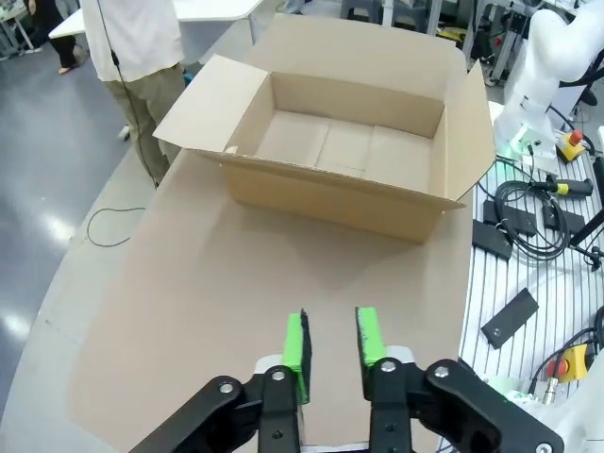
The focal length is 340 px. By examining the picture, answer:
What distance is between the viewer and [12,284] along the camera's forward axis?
147.5 cm

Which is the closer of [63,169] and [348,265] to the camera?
[348,265]

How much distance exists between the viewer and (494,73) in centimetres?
210.2

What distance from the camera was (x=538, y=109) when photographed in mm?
698

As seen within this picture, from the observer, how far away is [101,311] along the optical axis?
1.691 ft

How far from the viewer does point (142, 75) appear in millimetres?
909

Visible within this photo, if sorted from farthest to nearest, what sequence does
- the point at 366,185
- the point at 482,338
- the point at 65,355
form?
the point at 65,355 > the point at 482,338 > the point at 366,185

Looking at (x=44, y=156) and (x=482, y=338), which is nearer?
(x=482, y=338)

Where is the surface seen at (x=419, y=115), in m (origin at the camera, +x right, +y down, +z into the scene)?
(0.234, -0.228, 0.622)

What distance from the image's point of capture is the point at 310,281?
1.744ft

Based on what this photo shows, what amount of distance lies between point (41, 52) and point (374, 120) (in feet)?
14.341

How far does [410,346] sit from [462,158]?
0.956ft

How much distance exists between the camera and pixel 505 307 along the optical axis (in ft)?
2.043

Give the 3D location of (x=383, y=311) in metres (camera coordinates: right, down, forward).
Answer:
(0.126, 0.124, 0.504)

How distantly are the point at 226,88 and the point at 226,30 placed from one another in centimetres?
249.8

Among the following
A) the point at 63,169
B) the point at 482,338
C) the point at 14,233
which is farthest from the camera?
the point at 63,169

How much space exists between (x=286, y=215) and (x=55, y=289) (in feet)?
5.190

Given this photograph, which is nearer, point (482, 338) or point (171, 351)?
point (171, 351)

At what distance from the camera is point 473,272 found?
68.0cm

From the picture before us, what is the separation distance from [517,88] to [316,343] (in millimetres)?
806

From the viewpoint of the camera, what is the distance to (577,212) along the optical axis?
724mm

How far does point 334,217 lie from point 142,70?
0.799 m

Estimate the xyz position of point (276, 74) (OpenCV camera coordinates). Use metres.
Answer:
(-0.048, -0.310, 0.626)
